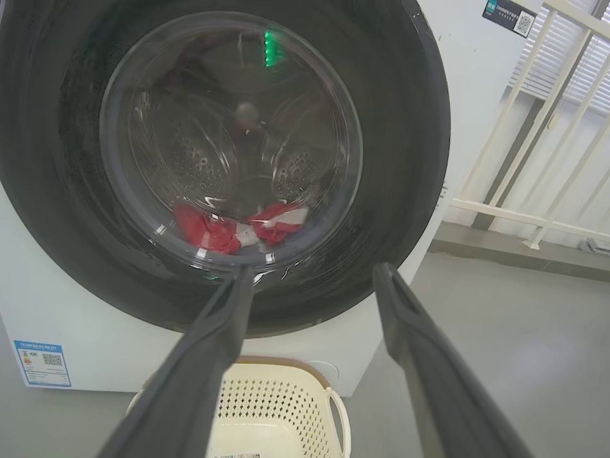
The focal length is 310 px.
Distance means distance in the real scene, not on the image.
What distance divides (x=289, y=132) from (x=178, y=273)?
0.783 ft

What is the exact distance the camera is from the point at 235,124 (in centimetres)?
40.7

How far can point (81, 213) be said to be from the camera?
1.150 feet

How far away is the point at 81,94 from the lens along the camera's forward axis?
30.3cm

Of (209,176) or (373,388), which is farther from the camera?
(373,388)

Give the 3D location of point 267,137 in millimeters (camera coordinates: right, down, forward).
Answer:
(-51, -124, 418)

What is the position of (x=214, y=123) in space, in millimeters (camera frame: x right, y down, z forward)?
(-120, -140, 405)

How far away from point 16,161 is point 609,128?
6.281 ft

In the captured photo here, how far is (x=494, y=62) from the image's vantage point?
34.1cm

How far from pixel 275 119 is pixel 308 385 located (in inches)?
17.07

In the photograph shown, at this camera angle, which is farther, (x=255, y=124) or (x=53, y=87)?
(x=255, y=124)

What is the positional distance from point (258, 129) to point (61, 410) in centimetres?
56.5

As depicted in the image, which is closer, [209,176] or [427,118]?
[427,118]

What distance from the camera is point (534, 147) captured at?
1.358 m

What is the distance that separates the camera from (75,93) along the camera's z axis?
300 mm

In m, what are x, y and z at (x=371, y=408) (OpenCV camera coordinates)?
(0.140, 0.378, 0.648)

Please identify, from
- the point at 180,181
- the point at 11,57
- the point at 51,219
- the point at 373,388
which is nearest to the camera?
the point at 11,57

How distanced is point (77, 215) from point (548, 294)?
64.99 inches

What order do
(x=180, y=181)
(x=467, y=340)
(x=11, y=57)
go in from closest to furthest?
(x=11, y=57) → (x=180, y=181) → (x=467, y=340)

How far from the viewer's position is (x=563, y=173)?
4.639 feet

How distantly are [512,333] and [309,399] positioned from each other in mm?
829

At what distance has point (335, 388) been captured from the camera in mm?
608

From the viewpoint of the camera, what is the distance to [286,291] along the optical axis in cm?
42.9
